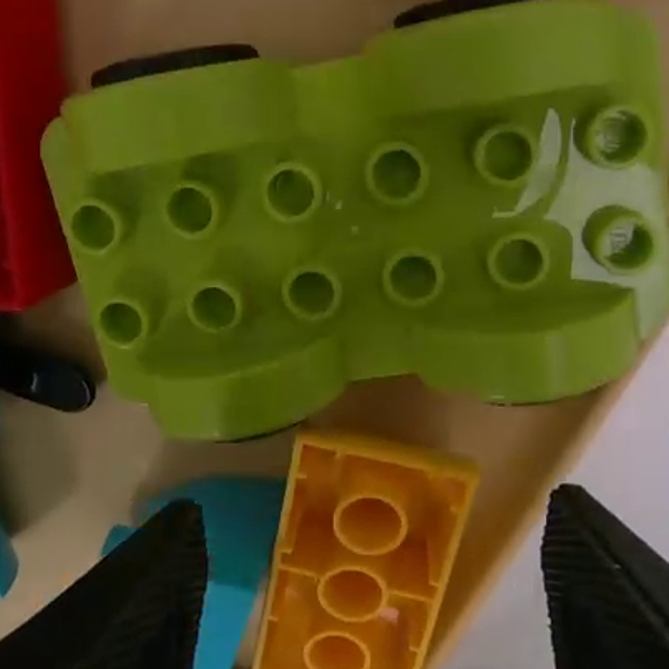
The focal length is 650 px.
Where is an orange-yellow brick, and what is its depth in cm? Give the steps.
Position in the image: (351, 596)
Edge pixels: (272, 555), (443, 587)
Apparent size = √((443 - 272)² + (587 - 555)²) = 174 px
Actual size ≈ 3.1 cm
Distance = focal length × actual size / apparent size = 650 × 3.1 / 174 = 11.6 cm
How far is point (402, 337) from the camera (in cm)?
10.5
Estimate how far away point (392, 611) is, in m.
0.12
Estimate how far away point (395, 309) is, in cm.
10.4
